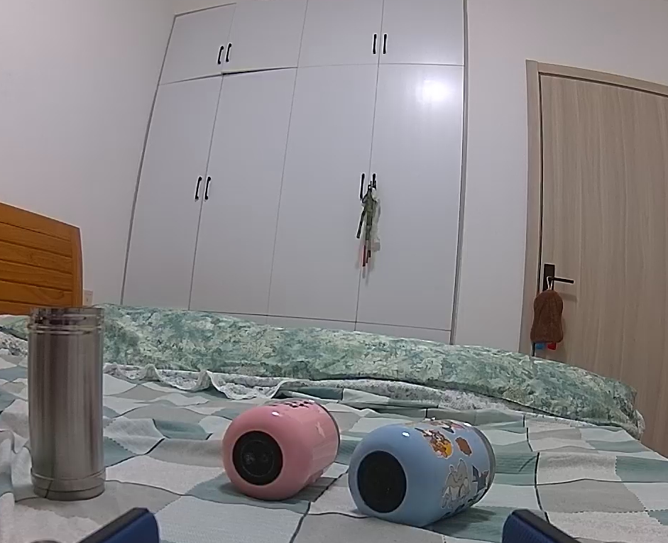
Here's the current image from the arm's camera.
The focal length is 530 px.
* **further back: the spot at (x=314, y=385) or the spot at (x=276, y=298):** spot at (x=276, y=298)
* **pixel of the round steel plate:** No round steel plate in this image.
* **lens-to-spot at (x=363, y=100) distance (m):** 2.59
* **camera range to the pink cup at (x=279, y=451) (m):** 0.40
